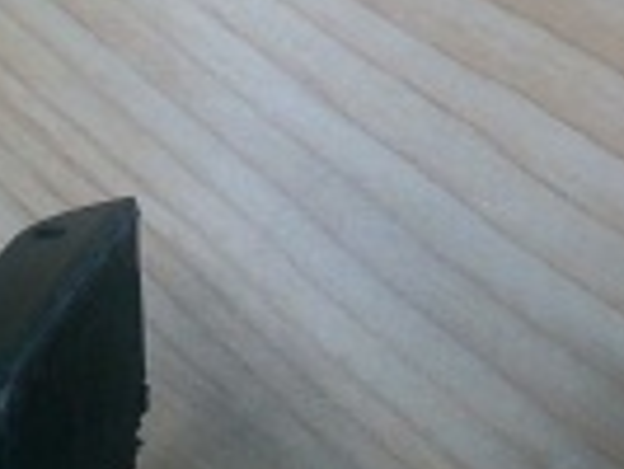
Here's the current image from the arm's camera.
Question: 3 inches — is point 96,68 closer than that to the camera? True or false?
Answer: False

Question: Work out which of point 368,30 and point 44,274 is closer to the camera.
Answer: point 44,274

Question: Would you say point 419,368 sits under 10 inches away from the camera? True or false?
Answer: True

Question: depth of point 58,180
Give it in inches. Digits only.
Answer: 5.3

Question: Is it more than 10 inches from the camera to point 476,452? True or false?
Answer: False

